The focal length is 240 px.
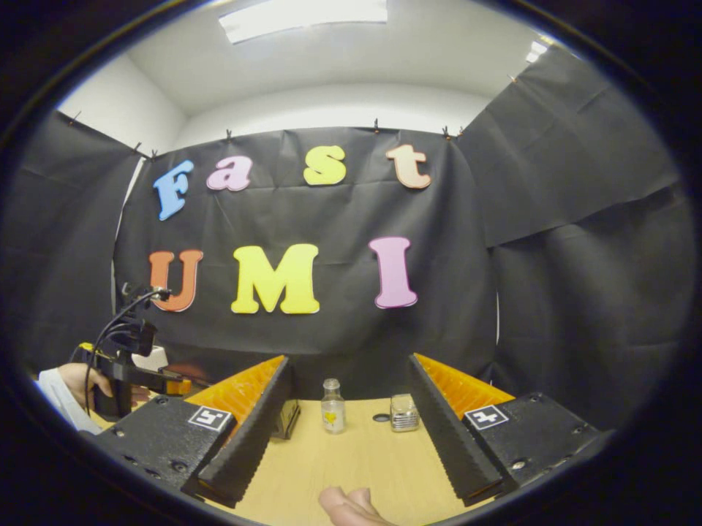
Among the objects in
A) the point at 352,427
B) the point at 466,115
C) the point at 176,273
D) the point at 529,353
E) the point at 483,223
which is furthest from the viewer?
the point at 466,115

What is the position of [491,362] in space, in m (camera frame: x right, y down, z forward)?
(0.615, 0.484, 0.802)

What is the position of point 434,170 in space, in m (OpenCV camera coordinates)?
(0.408, -0.510, 1.015)

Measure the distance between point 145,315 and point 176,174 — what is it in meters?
0.83

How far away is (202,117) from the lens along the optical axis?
1.58 meters

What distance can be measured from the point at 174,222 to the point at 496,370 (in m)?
1.63

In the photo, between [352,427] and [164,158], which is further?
[164,158]

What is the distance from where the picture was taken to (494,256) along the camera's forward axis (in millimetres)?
873

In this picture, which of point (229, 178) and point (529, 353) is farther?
point (229, 178)

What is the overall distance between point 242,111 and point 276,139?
1167 mm

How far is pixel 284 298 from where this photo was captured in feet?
2.86

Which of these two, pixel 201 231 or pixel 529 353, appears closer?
pixel 529 353

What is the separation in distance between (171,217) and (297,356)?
938mm

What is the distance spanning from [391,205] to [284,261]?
521 millimetres

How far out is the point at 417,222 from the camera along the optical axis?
0.94 meters

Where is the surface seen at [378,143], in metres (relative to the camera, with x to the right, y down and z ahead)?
(0.146, -0.703, 1.073)

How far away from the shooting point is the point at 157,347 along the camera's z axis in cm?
68.4

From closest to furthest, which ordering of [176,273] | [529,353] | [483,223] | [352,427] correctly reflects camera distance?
[352,427]
[529,353]
[176,273]
[483,223]

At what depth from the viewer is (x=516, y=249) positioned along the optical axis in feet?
2.45

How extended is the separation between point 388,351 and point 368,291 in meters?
0.27

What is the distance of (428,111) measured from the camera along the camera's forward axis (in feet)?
5.11

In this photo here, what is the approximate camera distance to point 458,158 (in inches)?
41.28

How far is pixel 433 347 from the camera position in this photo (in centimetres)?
83.6
